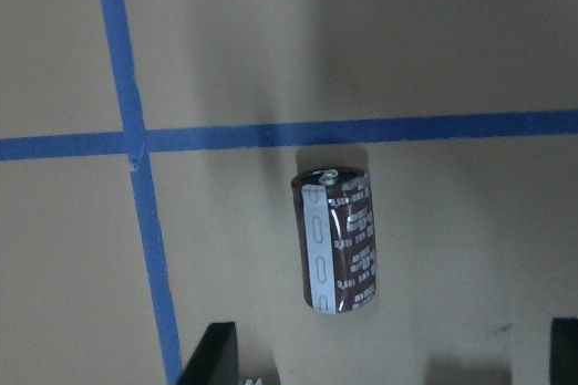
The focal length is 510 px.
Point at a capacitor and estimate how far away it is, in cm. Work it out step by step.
Position in the image: (334, 240)
Edge pixels: (328, 166), (345, 312)
Span in the image = √((345 − 328)² + (312 − 166)²) = 147 px
Real span ≈ 5.7 cm
Depth = focal length × real span / span in the image = 510 × 5.7 / 147 = 19.8 cm
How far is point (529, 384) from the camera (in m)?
0.23
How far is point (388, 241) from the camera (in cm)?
21.8
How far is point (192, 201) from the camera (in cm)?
22.2
